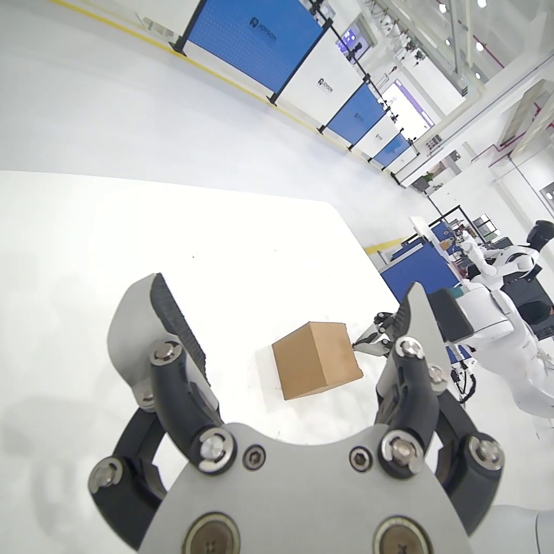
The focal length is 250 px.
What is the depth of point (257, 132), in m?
2.500
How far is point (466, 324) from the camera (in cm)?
29.5
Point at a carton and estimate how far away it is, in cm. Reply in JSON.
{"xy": [315, 358], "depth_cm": 31.4}
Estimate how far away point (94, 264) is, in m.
0.256
